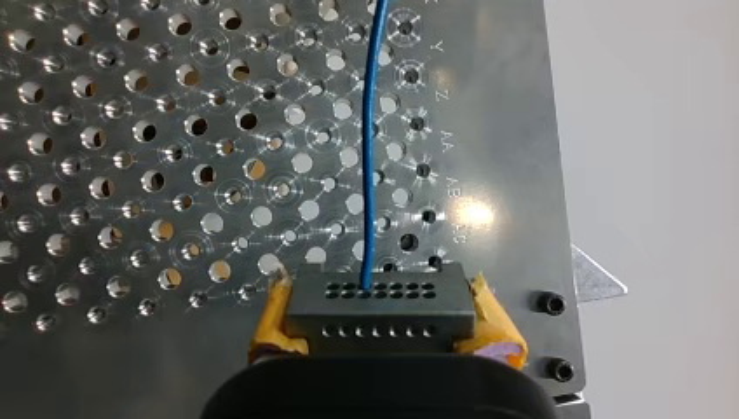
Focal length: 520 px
proximity winner the grey connector seen at 380,306 vs the spot at pixel 161,86 = grey connector seen at 380,306
the spot at pixel 330,37 → the grey connector seen at 380,306 length (centimeters) = 14.0
the spot at pixel 189,379 camera depth (centimeters) = 21.7
the spot at pixel 114,18 depth (centimeters) = 20.8
camera depth of the spot at pixel 330,37 (centimeters) = 21.7
farthest of the spot at pixel 74,350 and the spot at pixel 647,365 = spot at pixel 647,365
